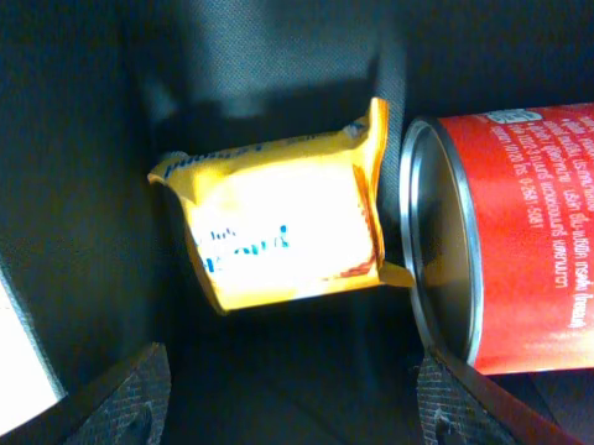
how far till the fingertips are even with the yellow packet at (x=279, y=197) It's 33 mm.
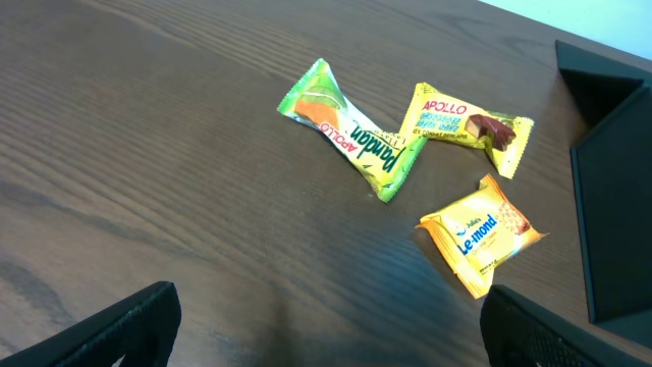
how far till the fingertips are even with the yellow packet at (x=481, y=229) It's 113 mm.
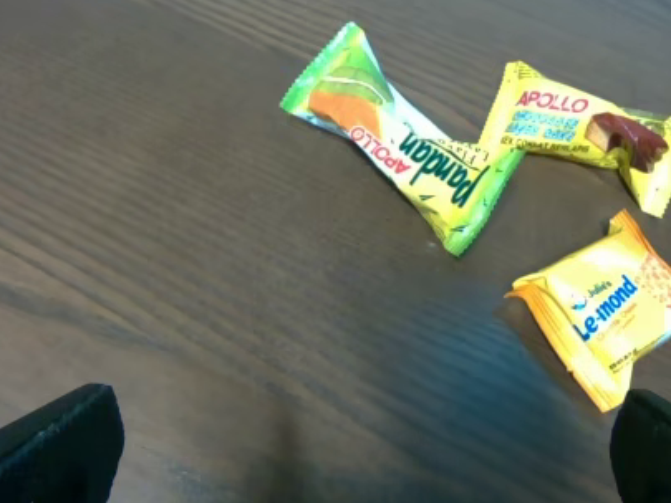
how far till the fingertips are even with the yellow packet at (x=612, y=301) It's 112 mm.
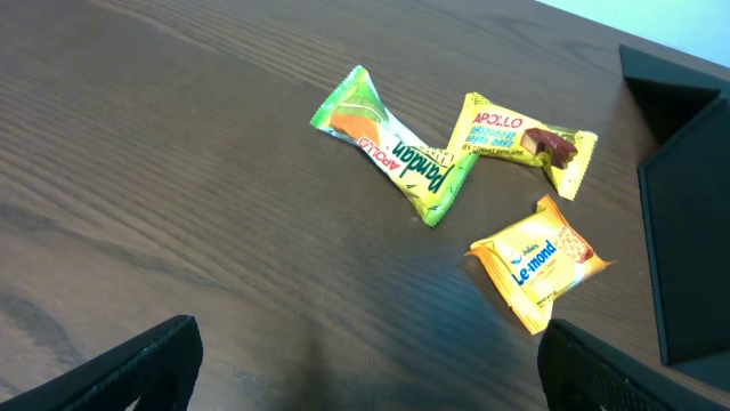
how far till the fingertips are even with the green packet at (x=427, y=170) It's 155 mm.
